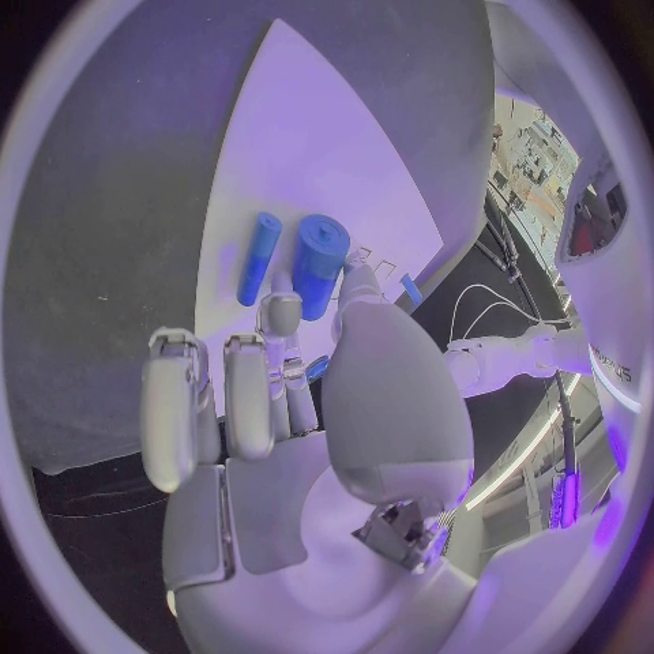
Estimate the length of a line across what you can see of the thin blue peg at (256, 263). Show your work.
True size ≈ 5.1 cm
Endpoints: (242, 305), (272, 216)
Size in pixels = √((272 − 242)² + (305 − 216)²) = 94 px
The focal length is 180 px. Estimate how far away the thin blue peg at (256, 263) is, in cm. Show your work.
Distance = focal length × true size / size in pixels = 180 × 5.1 / 94 = 9.8 cm
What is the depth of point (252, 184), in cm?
7.7
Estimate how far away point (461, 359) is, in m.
0.348
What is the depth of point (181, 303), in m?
0.102
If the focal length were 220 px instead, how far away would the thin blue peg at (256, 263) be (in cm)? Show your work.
Distance = focal length × true size / size in pixels = 220 × 5.1 / 94 = 11.9 cm
